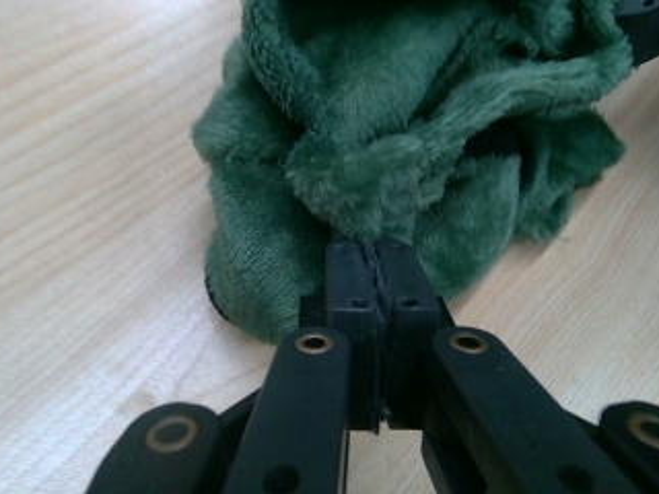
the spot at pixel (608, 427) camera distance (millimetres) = 55
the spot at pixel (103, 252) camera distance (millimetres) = 147
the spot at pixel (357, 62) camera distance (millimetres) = 119
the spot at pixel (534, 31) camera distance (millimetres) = 131
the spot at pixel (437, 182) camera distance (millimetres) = 107
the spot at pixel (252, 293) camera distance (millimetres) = 107
